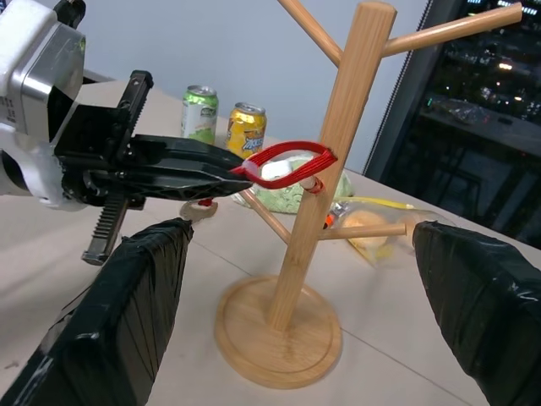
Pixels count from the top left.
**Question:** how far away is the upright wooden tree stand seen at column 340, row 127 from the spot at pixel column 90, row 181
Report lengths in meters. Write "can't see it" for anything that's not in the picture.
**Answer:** 0.150m

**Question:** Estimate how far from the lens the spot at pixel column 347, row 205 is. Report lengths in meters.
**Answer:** 0.485m

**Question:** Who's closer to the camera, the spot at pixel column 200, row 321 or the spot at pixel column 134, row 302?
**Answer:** The spot at pixel column 134, row 302

